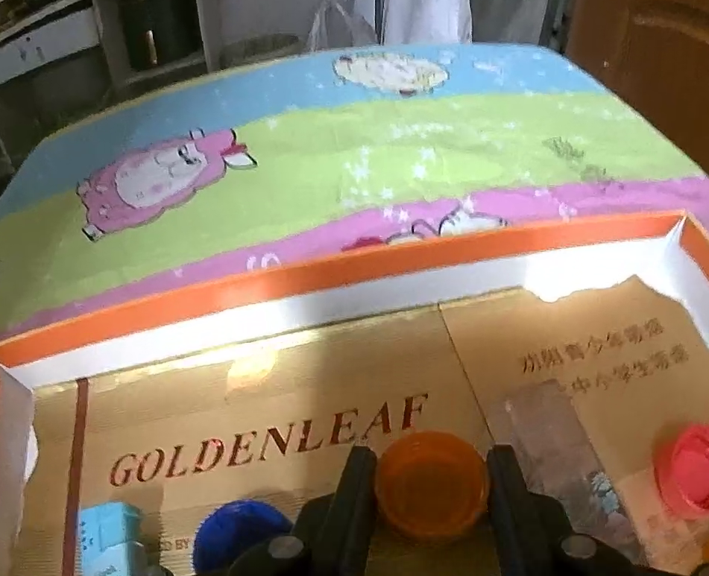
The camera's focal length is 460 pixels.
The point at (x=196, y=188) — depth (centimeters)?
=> About 24.7 centimeters
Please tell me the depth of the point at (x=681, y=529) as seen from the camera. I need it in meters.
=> About 0.099 meters
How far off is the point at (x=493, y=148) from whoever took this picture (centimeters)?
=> About 25.3 centimeters
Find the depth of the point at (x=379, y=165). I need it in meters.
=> About 0.240 meters
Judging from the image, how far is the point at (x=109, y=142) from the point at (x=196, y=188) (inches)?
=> About 5.7 inches
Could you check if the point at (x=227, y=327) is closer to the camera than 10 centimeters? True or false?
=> False
